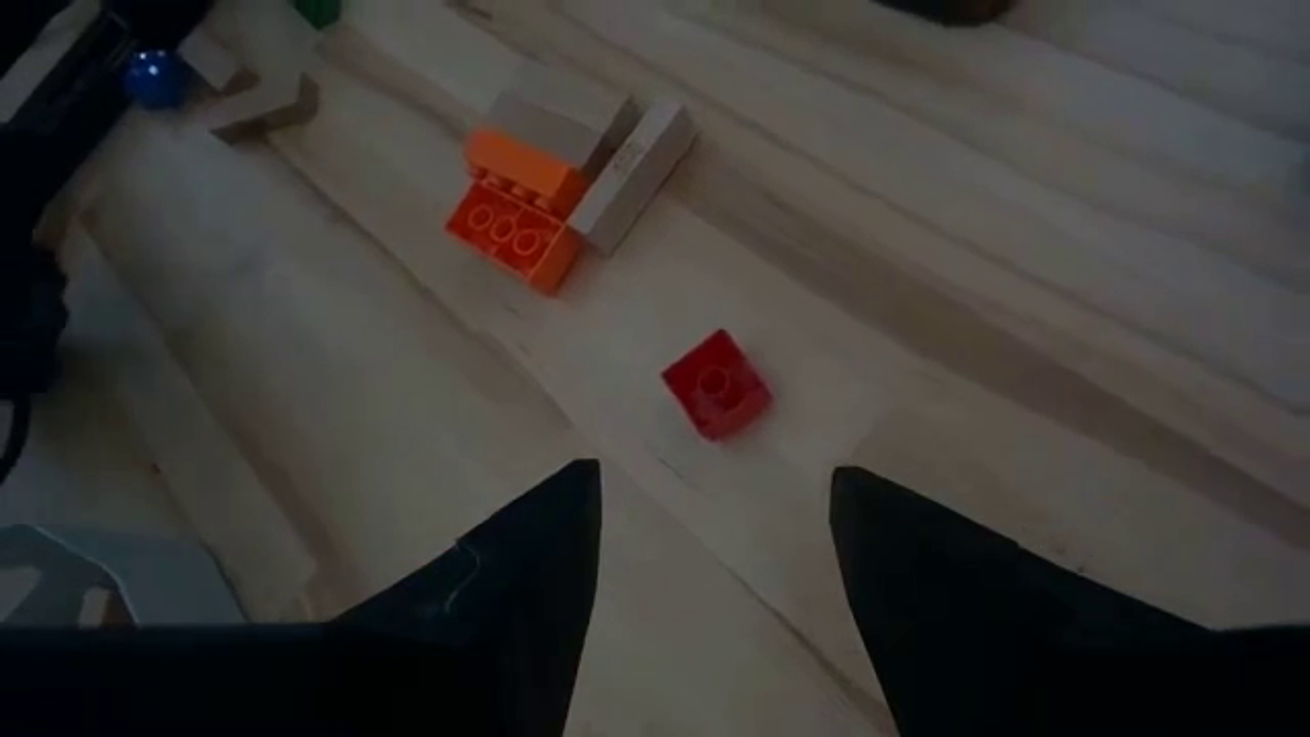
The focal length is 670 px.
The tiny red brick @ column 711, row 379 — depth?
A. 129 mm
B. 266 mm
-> B
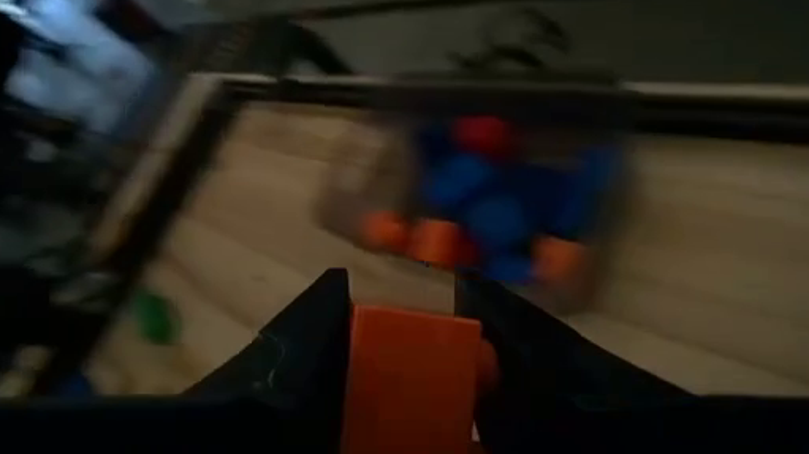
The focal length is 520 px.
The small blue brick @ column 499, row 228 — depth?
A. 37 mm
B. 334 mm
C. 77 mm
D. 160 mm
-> B
